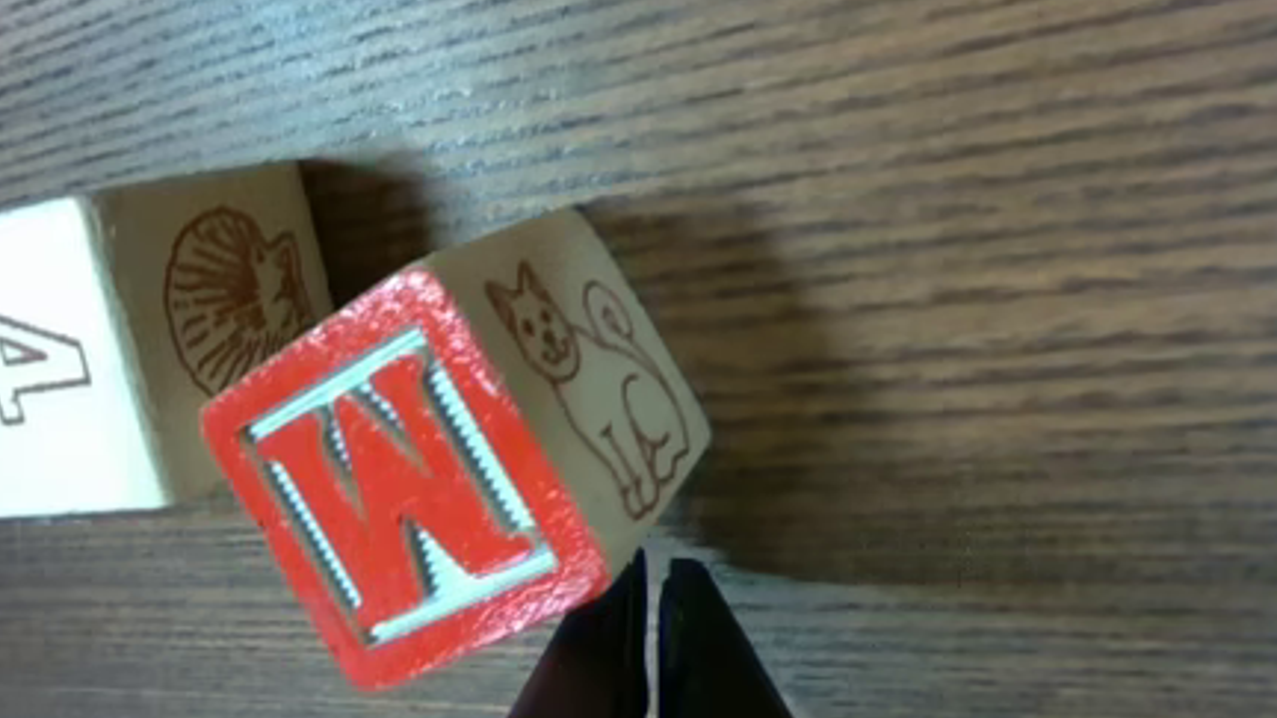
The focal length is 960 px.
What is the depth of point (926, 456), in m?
0.095
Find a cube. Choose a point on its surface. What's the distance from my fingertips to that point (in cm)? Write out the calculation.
Where the fingertips would meet: at (648, 603), depth ≈ 9.5 cm
Cube: at (459, 447), depth ≈ 7.7 cm
Forward = object depth − fingertip depth = 7.7 − 9.5 = -1.8 cm
Right of the fingertips ≈ -1.5 cm
Down from the fingertips ≈ -1.9 cm
Straight-line distance = √(forward² + right² + down²) = √((-1.8)² + (-1.5)² + (-1.9)²) = 3.0 cm
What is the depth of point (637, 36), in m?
0.096
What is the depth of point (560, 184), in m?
0.102
